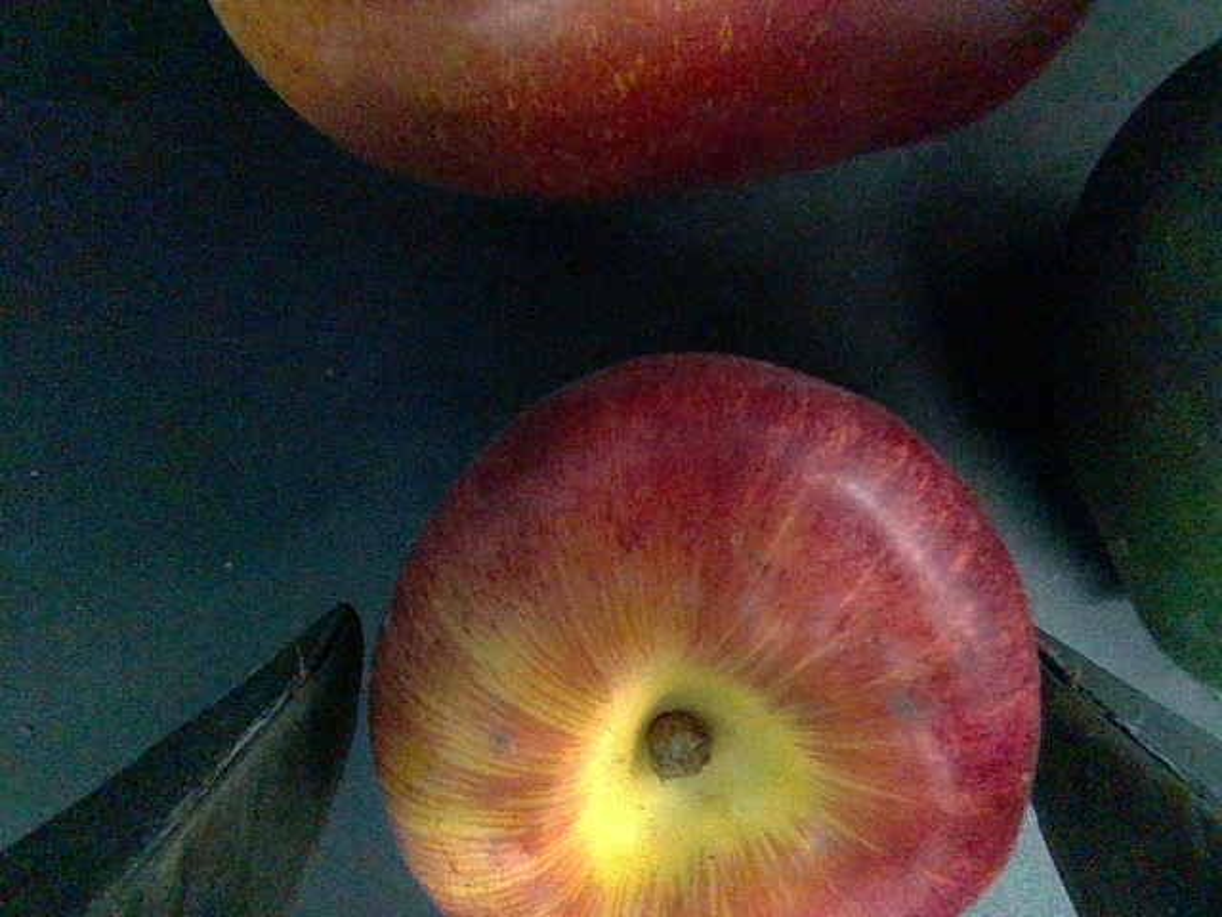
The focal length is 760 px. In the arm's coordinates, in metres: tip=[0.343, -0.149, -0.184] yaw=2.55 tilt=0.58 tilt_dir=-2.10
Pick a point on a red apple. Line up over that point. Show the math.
Red apple: at (766, 553)
Going straight down, the gripper lands at: (671, 638)
Offset right in the picture ≈ 0.007 m
Offset up in the picture ≈ 0.013 m
Picture right, in the arm's axes = (cos(yaw), sin(yaw)) = (cos(2.55), sin(2.55)) = (-0.830, 0.558)
Picture up, in the arm's axes = (-sin(yaw), cos(yaw)) = (-0.558, -0.830)
Move = offset right * picture right + offset up * picture up = 0.007 * (-0.830, 0.558) + 0.013 * (-0.558, -0.830) = (-0.013, -0.007) m
New position = tip + move = (0.343, -0.149) + (-0.013, -0.007) = (0.330, -0.156) m
Length of the move = sqrt((-0.013)^2 + (-0.007)^2) = 0.015 m
Lined up before moving (within 0.02 m)? 0.015 < 0.02, so yes
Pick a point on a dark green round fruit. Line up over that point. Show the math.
Dark green round fruit: at (1165, 383)
Going straight down, the gripper lands at: (671, 638)
Offset right in the picture ≈ 0.055 m
Offset up in the picture ≈ 0.032 m
Picture right, in the arm's axes = (cos(yaw), sin(yaw)) = (cos(2.55), sin(2.55)) = (-0.830, 0.558)
Picture up, in the arm's axes = (-sin(yaw), cos(yaw)) = (-0.558, -0.830)
Move = offset right * picture right + offset up * picture up = 0.055 * (-0.830, 0.558) + 0.032 * (-0.558, -0.830) = (-0.064, 0.004) m
New position = tip + move = (0.343, -0.149) + (-0.064, 0.004) = (0.279, -0.145) m
Length of the move = sqrt((-0.064)^2 + 0.004^2) = 0.064 m
Lined up before moving (within 0.02 m)? 0.064 >= 0.02, so no
